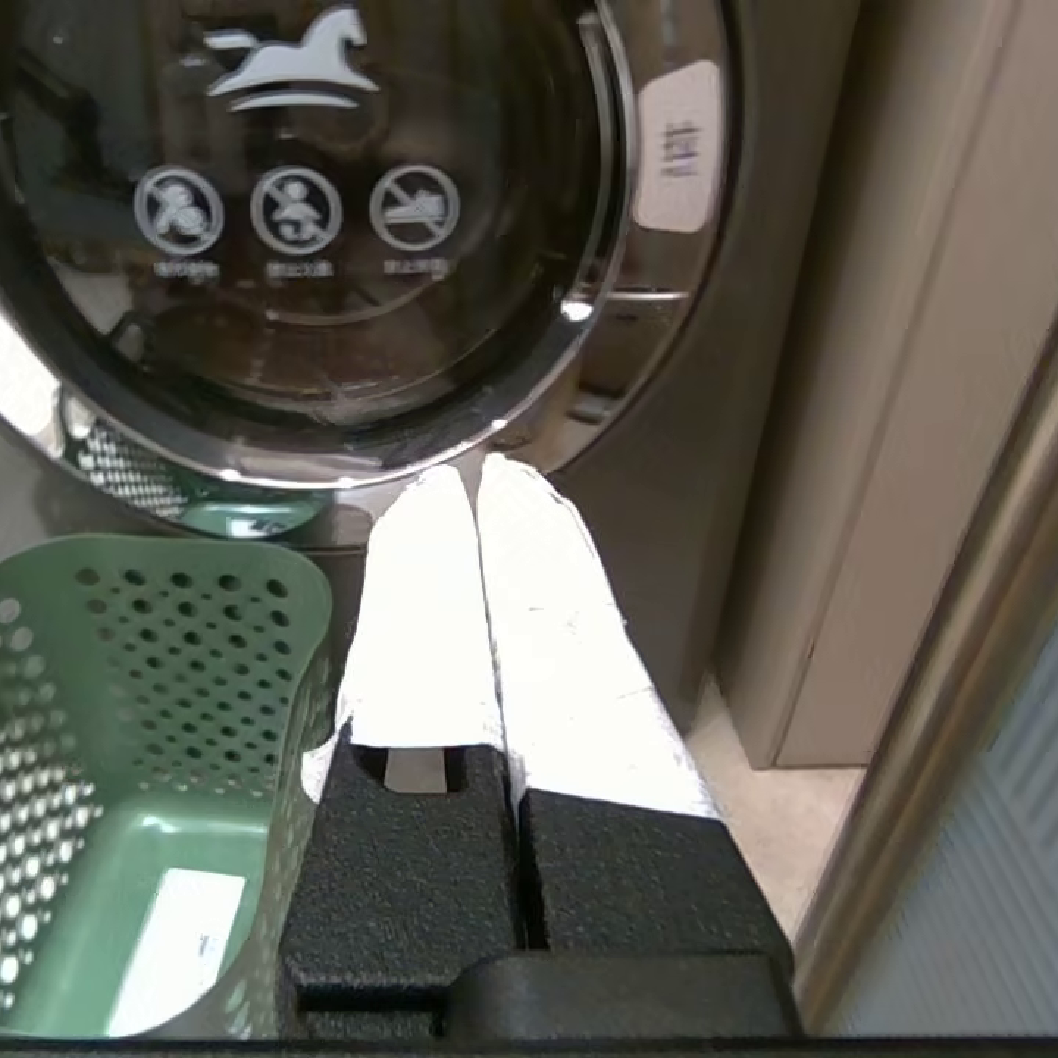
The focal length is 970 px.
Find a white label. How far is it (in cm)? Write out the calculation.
Location: (681, 100)
Edges: (677, 231), (684, 68)
Apparent size = √((684 - 677)² + (231 - 68)²) = 163 px
Physical size ≈ 9.2 cm
Depth = focal length × physical size / apparent size = 970 × 9.2 / 163 = 54.7 cm
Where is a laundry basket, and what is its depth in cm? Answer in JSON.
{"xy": [28, 876], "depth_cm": 77.7}
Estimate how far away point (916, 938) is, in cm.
42.3
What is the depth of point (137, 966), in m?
0.794
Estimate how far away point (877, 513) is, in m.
0.726
